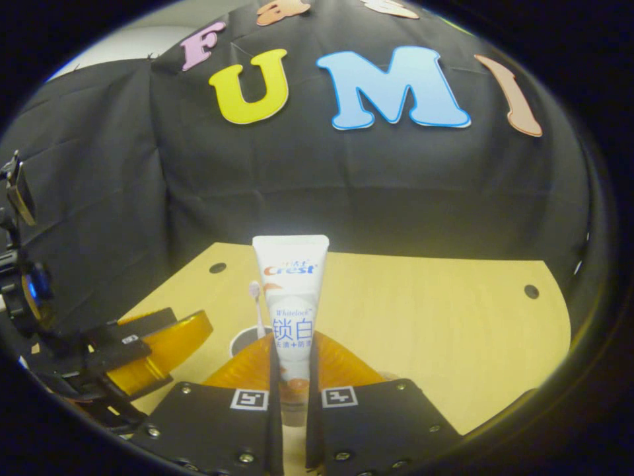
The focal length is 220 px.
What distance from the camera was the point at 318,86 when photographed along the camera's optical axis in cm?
44.7

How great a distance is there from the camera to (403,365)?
0.776 ft

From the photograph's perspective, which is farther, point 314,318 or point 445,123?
point 445,123

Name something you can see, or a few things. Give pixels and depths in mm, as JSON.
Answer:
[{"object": "toothpaste", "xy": [291, 311], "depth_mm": 109}]

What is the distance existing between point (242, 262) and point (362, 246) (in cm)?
34.6

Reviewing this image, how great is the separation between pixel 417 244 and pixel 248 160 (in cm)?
58.8

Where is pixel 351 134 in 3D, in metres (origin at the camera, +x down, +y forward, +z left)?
(-0.301, 0.485, -0.096)

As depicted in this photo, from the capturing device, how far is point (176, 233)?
84.7 centimetres

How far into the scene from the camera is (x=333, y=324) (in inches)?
13.13

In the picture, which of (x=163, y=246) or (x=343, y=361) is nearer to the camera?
(x=343, y=361)

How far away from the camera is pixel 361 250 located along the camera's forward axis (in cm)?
61.9

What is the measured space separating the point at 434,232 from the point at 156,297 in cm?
74.4

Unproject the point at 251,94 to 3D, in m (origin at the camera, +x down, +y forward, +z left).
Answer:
(-0.531, 0.513, 0.192)

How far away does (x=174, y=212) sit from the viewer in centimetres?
81.3

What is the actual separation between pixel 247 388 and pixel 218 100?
84.2 cm

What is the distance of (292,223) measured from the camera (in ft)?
2.203

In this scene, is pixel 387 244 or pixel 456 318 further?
pixel 387 244

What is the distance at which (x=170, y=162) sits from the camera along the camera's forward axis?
0.712 metres
